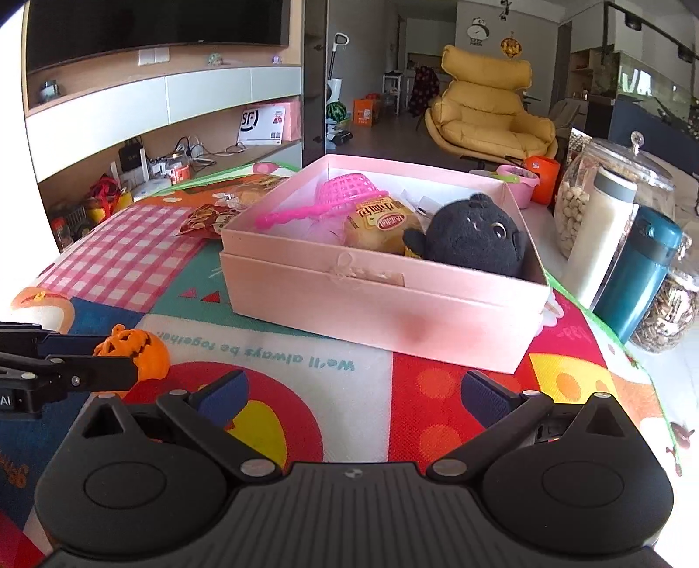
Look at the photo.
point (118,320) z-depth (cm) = 21.1
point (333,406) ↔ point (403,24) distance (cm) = 630.7
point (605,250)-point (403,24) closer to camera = point (605,250)
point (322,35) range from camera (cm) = 176.8
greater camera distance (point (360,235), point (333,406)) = point (360,235)
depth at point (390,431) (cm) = 15.8
